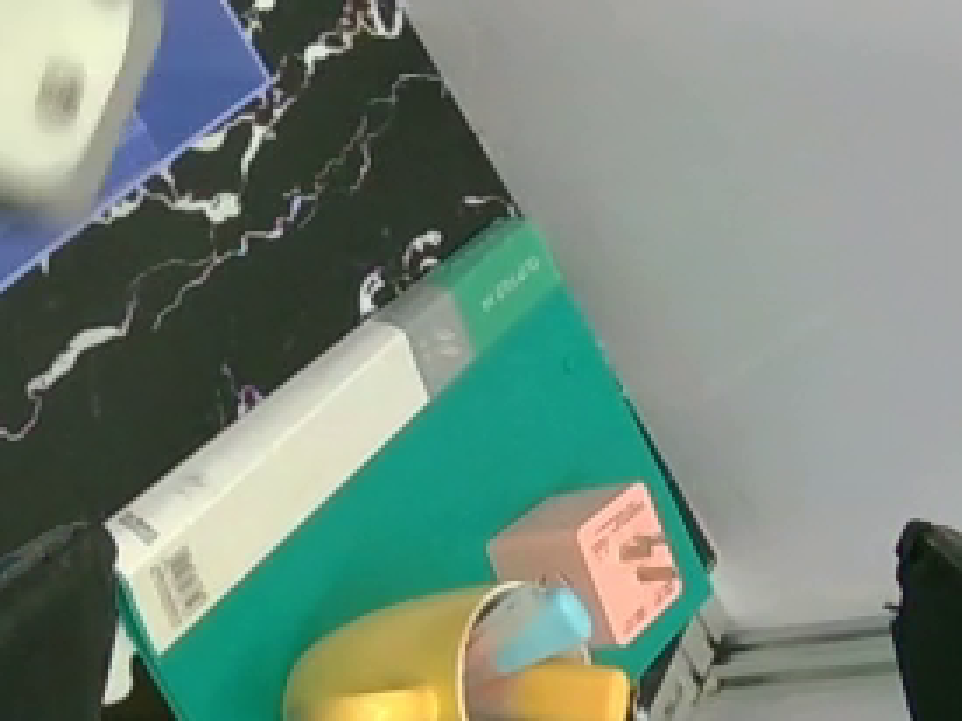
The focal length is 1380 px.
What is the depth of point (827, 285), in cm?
69.2
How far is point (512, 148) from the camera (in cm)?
72.5
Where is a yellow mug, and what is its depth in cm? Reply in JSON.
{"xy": [376, 691], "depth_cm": 48.7}
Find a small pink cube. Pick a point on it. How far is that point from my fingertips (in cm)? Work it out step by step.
Where the fingertips would meet: at (494, 551), depth ≈ 14.9 cm
Small pink cube: at (585, 540), depth ≈ 61.7 cm
Forward = object depth - fingertip depth = 61.7 - 14.9 = 46.8 cm
Right of the fingertips ≈ 3.6 cm
Down from the fingertips ≈ 5.6 cm
Straight-line distance = sqrt(forward^2 + right^2 + down^2) = sqrt(46.8^2 + 3.6^2 + 5.6^2) = 47.3 cm
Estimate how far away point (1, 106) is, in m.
0.162
